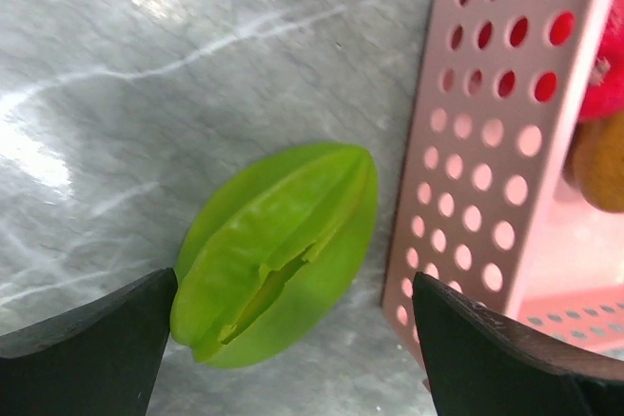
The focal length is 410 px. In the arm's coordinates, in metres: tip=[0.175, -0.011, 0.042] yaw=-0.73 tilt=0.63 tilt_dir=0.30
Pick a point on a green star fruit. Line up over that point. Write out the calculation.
Green star fruit: pixel (279, 247)
Going straight down, the gripper lands at: (293, 279)
Error right in the image ≈ -0.007 m
Error up in the image ≈ 0.017 m
Image right, in the arm's axes = (cos(yaw), sin(yaw)) = (cos(-0.73), sin(-0.73)) = (0.745, -0.667)
Image up, in the arm's axes = (-sin(yaw), cos(yaw)) = (0.667, 0.745)
Move = error right × image right + error up × image up = -0.007 × (0.745, -0.667) + 0.017 × (0.667, 0.745) = (0.006, 0.017) m
Target = tip + move = (0.175, -0.011) + (0.006, 0.017) = (0.181, 0.006) m
Distance to move = √(0.006² + 0.017²) = 0.018 m
Lined up already (within 0.02 m)? 0.018 < 0.02, so yes
